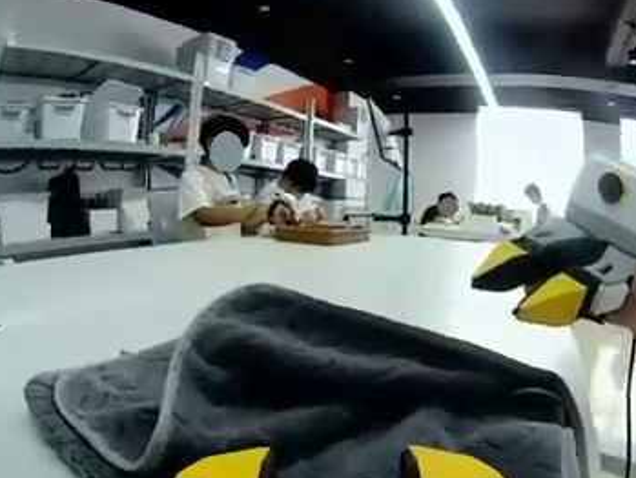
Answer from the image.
Looking through the camera, the grey towel at 347,393 is about 20.8 centimeters away.
In camera coordinates, the spot at 86,157 has a depth of 245.3 centimeters.
Relative to the camera, the spot at 277,270 sits at a depth of 80.7 centimeters.
